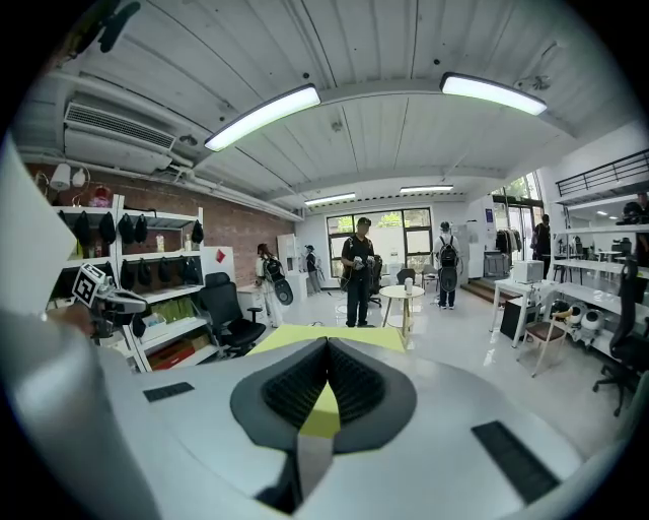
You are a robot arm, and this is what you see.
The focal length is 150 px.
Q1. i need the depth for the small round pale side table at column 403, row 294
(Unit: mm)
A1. 2346 millimetres.

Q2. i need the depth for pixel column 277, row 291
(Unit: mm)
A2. 3544 millimetres.

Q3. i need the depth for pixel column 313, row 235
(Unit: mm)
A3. 7468 millimetres.

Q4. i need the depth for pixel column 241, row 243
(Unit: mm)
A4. 4331 millimetres.

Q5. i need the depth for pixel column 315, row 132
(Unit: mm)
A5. 2308 millimetres.

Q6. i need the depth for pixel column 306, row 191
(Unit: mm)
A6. 4461 millimetres.

